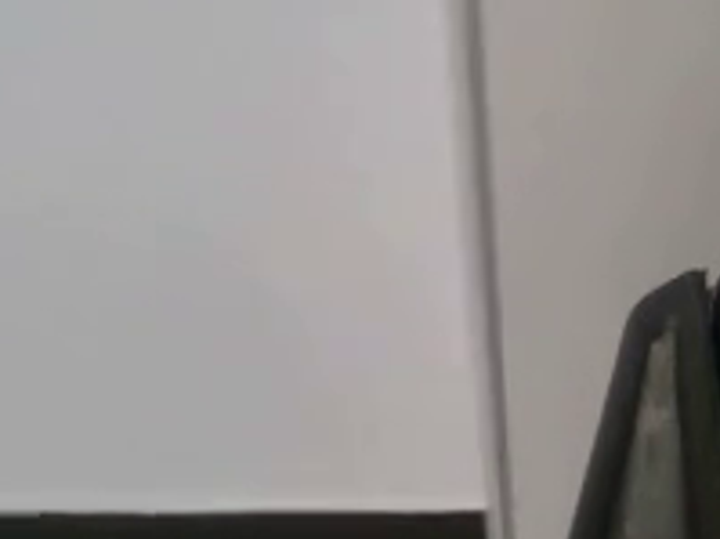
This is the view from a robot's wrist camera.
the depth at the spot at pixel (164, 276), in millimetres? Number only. 822
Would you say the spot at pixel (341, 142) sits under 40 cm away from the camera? no
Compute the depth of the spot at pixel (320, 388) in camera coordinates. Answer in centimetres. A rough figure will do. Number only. 87
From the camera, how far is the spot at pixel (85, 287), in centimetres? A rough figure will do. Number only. 84
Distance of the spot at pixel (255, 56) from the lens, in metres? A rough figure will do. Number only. 0.72
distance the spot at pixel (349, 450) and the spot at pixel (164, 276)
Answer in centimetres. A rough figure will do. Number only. 19
